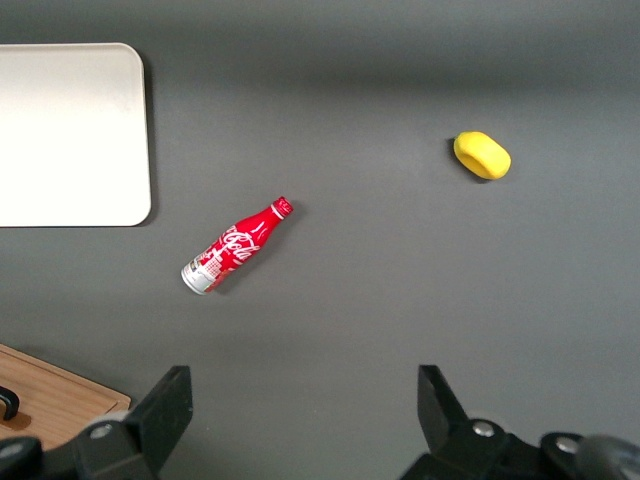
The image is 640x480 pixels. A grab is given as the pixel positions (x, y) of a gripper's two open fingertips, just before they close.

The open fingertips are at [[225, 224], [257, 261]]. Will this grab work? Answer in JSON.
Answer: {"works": true}

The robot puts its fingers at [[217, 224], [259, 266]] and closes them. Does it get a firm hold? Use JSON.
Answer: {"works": true}

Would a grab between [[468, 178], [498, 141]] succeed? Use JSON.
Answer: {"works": true}

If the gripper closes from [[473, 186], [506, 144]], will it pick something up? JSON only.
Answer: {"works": true}

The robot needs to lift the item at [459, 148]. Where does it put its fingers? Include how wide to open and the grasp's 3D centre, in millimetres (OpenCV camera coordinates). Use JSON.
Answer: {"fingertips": [[459, 170], [501, 143]], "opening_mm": 71, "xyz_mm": [226, -120, 556]}

